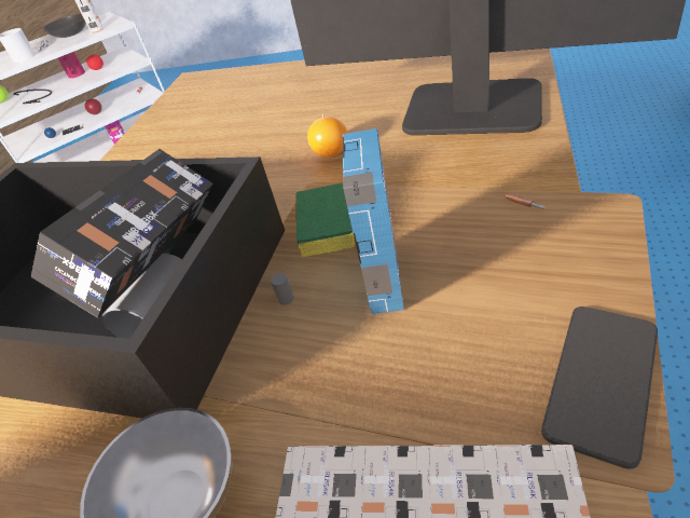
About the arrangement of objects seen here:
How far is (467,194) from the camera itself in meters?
0.704

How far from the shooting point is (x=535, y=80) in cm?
88.7

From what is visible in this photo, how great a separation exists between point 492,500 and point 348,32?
716 mm

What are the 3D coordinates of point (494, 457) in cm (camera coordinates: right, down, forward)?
(12.1, 16.0, 41.6)

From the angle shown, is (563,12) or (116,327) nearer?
(116,327)

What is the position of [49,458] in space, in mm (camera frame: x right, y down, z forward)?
(-298, 200, 518)

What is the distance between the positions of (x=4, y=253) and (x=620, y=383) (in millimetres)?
789

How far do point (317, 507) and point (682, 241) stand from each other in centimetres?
175.0

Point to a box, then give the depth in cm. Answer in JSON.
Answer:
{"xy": [371, 219], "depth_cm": 48.6}

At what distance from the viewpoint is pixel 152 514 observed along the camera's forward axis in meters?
0.452

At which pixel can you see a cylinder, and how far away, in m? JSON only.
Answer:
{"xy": [281, 288], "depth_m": 0.595}

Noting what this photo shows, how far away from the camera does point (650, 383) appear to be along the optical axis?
0.451 m

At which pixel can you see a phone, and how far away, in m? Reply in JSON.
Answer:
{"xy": [603, 386], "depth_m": 0.456}

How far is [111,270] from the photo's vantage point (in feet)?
1.618

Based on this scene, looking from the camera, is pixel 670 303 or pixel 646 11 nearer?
pixel 646 11

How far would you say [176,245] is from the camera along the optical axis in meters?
0.735

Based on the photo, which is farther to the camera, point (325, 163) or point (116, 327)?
point (325, 163)

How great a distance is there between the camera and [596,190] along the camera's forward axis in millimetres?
1975

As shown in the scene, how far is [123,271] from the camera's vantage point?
0.509m

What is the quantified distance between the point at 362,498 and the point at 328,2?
71.8 cm
